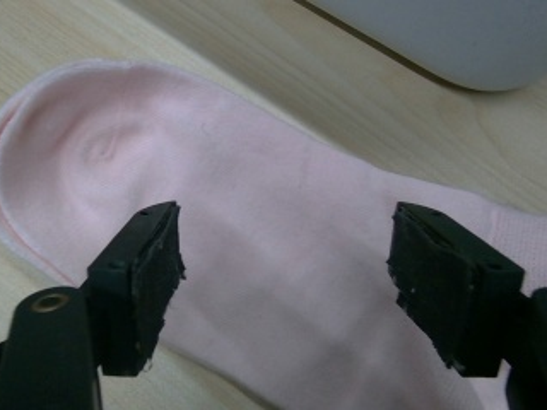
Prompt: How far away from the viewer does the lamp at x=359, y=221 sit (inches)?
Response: I don't see any lamp in this image.

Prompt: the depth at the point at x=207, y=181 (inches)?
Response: 5.2 in

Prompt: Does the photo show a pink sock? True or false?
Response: True

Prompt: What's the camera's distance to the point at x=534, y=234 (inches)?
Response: 5.1 in

